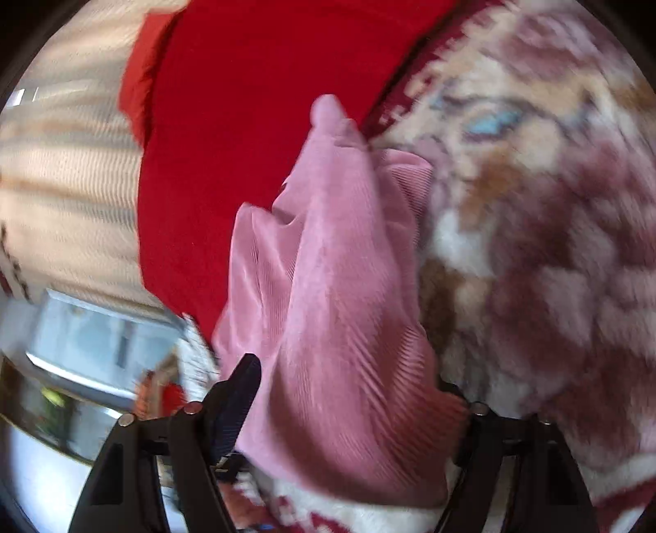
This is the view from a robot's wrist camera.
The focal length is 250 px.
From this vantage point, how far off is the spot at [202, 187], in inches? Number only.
18.1
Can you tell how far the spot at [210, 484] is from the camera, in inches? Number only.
1.6
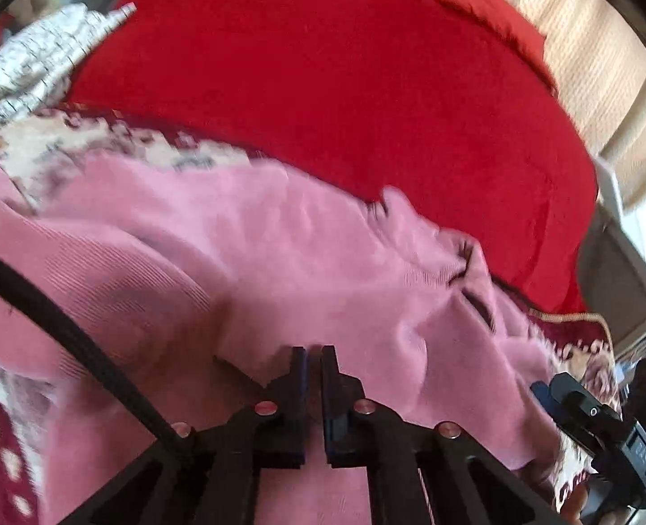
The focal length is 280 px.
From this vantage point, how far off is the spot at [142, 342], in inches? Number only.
4.1
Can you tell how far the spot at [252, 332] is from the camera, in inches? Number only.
5.0
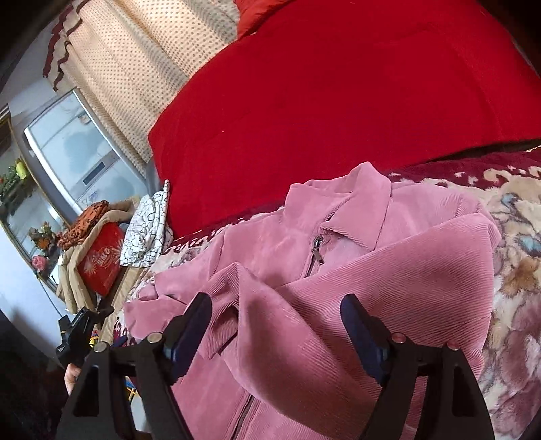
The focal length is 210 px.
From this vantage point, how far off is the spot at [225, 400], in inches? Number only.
6.0
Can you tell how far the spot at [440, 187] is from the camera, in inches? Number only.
6.2
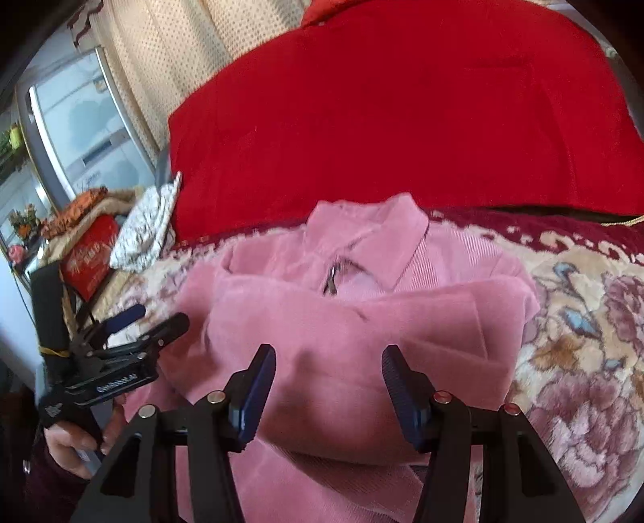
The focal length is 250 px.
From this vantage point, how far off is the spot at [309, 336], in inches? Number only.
6.0
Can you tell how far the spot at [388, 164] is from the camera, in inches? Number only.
14.4
